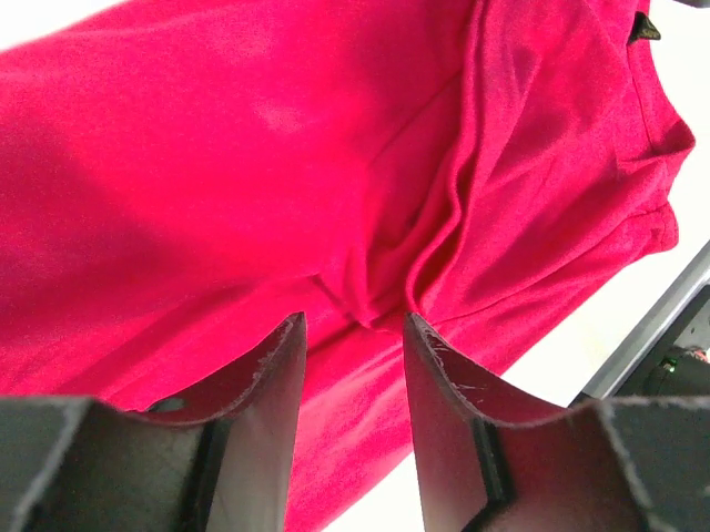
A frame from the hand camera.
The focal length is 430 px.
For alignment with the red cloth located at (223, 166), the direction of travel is left.
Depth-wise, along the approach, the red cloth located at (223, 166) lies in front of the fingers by 0.030 m.
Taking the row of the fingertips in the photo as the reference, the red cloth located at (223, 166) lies above it.
